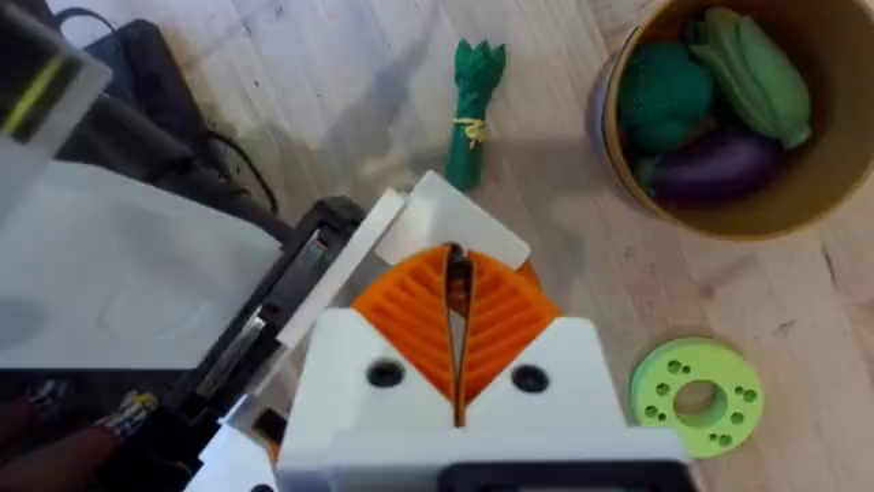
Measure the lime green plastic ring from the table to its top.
2.1cm
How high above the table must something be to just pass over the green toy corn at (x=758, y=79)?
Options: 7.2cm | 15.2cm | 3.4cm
7.2cm
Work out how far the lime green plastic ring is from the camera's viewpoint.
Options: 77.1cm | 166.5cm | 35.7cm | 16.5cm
35.7cm
